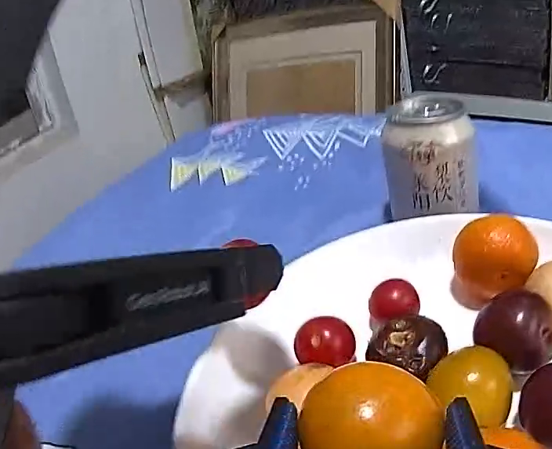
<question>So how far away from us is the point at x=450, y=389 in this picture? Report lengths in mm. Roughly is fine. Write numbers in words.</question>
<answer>One hundred seventy-two millimetres</answer>
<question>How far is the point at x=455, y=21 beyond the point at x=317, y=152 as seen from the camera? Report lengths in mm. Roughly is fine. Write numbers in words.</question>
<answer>Six hundred thirty-six millimetres</answer>
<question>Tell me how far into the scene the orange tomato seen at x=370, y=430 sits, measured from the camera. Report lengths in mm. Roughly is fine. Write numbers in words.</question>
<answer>One hundred millimetres</answer>
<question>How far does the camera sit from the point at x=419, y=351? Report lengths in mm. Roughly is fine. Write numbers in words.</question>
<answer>Two hundred five millimetres</answer>
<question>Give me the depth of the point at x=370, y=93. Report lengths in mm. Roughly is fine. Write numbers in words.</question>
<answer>One thousand two hundred forty-seven millimetres</answer>
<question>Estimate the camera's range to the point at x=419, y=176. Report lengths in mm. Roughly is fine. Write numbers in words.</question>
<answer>Three hundred two millimetres</answer>
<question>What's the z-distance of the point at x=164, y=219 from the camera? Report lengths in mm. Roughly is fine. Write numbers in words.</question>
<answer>Four hundred sixty-five millimetres</answer>
